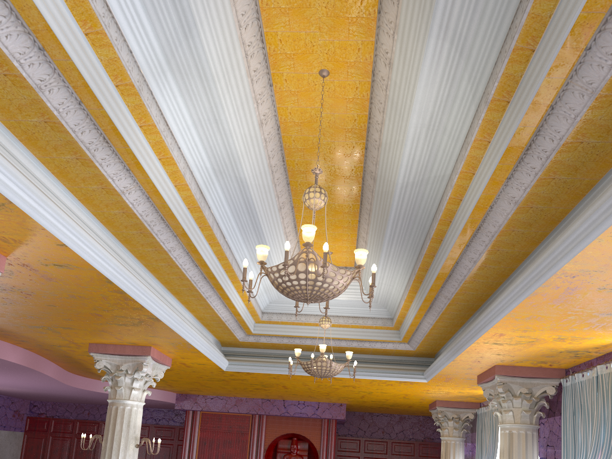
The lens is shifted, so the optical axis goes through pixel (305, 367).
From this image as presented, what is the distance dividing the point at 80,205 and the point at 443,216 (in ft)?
11.4

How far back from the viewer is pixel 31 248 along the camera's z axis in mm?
4390

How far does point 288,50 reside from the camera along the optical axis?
4.23 metres

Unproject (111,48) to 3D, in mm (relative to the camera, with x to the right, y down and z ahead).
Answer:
(-1234, -2024, 3247)

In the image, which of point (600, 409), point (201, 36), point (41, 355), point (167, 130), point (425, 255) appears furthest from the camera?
point (41, 355)

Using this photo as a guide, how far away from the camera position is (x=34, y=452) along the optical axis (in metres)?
17.3

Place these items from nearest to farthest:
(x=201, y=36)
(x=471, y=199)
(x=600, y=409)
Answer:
(x=201, y=36) < (x=471, y=199) < (x=600, y=409)

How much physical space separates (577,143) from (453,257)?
225 cm

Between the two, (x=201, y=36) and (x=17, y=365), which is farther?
(x=17, y=365)

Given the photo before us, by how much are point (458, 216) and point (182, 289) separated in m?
3.80

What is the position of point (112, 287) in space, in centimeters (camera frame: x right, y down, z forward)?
(-200, -83, 530)

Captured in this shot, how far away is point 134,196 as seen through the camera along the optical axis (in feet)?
15.1

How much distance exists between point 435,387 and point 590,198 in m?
6.82

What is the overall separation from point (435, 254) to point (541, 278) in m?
1.81

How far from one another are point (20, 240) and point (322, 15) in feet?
9.78

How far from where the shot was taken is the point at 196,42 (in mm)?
3595

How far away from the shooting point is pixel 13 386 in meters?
13.2

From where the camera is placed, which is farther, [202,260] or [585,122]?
[202,260]

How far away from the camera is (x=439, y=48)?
350 cm

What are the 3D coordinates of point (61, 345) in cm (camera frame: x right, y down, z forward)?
(-416, -37, 870)

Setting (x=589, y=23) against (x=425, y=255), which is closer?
(x=589, y=23)

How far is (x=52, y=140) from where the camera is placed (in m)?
3.75

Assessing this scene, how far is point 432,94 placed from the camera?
155 inches
